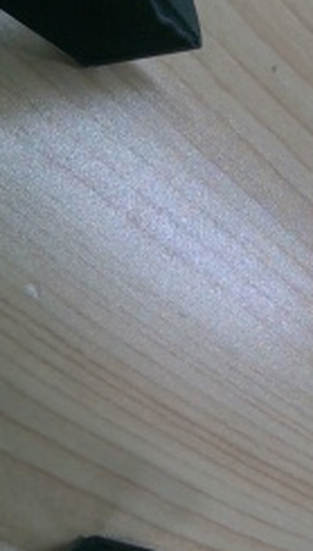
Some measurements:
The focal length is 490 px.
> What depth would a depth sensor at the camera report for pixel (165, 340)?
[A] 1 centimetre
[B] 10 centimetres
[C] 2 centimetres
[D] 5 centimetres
[B]
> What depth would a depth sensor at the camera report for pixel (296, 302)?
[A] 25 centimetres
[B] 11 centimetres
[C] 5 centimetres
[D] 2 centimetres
[B]
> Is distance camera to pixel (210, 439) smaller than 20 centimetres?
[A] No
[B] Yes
[B]
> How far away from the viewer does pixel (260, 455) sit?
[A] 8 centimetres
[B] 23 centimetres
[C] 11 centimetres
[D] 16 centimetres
[C]
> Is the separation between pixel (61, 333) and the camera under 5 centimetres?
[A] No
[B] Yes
[A]
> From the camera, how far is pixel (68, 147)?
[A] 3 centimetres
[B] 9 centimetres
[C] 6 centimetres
[B]
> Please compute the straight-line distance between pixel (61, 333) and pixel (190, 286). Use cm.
3 centimetres
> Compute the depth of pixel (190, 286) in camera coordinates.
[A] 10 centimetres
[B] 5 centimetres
[A]
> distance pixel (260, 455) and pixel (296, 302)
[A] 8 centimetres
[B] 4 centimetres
[B]
